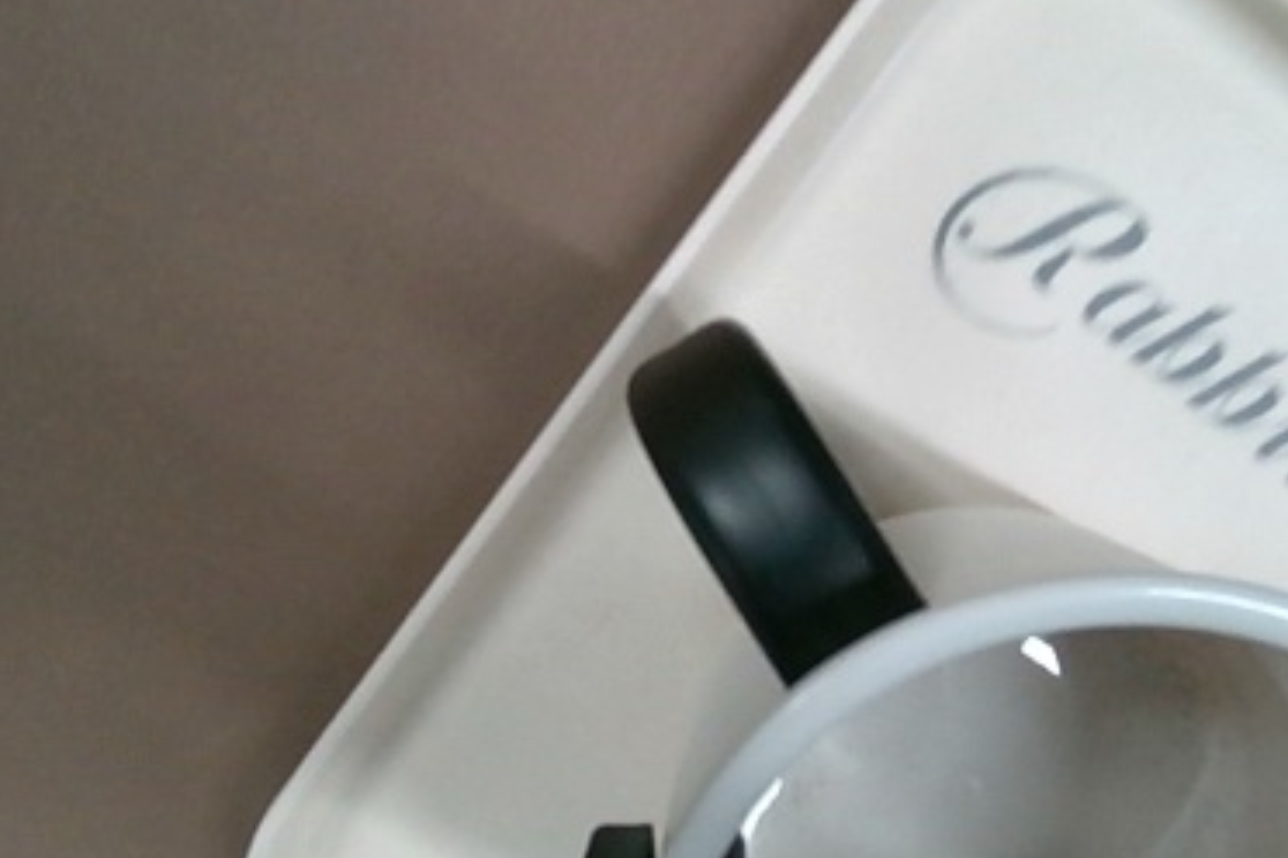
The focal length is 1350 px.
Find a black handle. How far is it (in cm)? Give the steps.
Location: (801, 562)
Opposite edges: (697, 538), (829, 455)
Apparent size = sqrt((829 - 697)**2 + (538 - 455)**2) = 156 px
Real size ~ 1.5 cm
Depth = focal length * real size / apparent size = 1350 * 1.5 / 156 = 13.0 cm
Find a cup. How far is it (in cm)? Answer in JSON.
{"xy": [1158, 811], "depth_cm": 20.2}
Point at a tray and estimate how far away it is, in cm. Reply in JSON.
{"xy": [1102, 240], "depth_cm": 20.0}
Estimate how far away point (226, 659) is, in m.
0.214
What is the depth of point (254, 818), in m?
0.219
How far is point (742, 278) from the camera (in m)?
0.201
